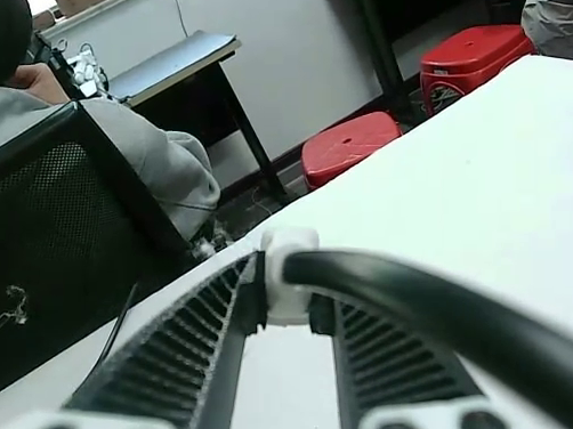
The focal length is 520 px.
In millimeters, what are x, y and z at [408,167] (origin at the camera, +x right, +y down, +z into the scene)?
(112, -44, 474)

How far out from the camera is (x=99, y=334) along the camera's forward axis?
1.545ft

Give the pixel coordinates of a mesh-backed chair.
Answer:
[26,215]

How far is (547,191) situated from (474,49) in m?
1.053

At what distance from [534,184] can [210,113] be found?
116.4 cm

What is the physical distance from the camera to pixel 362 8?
1592mm

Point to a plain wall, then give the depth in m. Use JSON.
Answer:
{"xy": [279, 22], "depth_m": 1.626}

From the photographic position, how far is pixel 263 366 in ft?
1.148

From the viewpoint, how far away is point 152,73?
1316 millimetres

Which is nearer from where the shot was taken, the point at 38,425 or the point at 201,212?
the point at 38,425

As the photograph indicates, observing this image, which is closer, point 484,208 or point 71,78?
point 484,208

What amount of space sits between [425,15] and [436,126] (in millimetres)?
1373

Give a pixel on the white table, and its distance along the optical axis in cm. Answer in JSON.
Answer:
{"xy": [529, 170], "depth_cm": 39.6}

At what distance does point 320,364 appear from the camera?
33.0cm

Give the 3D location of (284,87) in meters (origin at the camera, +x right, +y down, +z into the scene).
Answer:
(-0.006, -0.426, 1.710)

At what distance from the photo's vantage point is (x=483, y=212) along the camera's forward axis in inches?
15.04

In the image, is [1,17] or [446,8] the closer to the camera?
[1,17]

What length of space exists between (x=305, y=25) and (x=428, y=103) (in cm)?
50.3

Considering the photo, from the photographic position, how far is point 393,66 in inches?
66.02

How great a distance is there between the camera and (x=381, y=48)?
1.641 m
